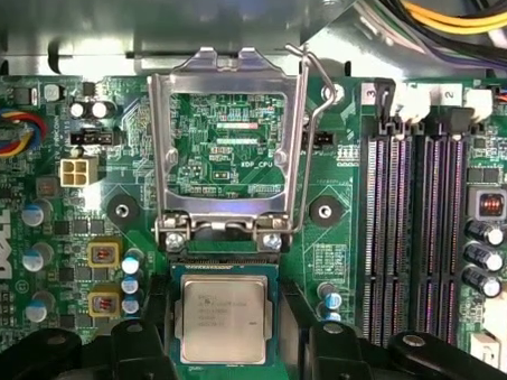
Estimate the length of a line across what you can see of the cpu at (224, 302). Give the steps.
Physical size ≈ 3.6 cm
Opposite edges: (224, 265), (224, 364)
Apparent size = 364 - 265 = 99 px
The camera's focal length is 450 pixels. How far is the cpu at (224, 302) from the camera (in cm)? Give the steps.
Distance from the camera = focal length · physical size / apparent size = 450 · 3.6 / 99 = 16.4 cm
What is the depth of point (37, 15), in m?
0.10
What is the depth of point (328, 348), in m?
0.10
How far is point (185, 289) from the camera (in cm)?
15.3
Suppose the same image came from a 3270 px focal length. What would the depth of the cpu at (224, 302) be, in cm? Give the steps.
Distance from the camera = focal length · physical size / apparent size = 3270 · 3.6 / 99 = 118.9 cm
